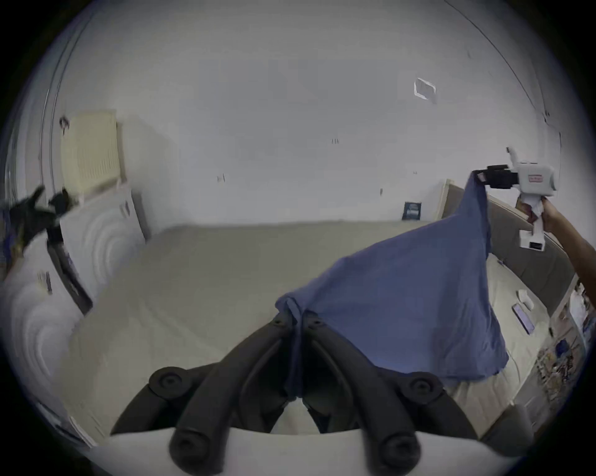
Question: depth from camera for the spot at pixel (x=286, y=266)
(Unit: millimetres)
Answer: Roughly 641 mm.

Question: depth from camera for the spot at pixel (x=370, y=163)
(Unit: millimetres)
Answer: Roughly 940 mm.

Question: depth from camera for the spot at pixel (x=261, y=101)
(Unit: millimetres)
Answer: Roughly 721 mm.

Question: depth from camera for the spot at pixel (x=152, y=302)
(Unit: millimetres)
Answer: Roughly 416 mm.

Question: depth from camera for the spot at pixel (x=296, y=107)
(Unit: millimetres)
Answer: Roughly 756 mm.

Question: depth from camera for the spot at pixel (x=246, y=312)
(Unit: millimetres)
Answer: Roughly 441 mm.

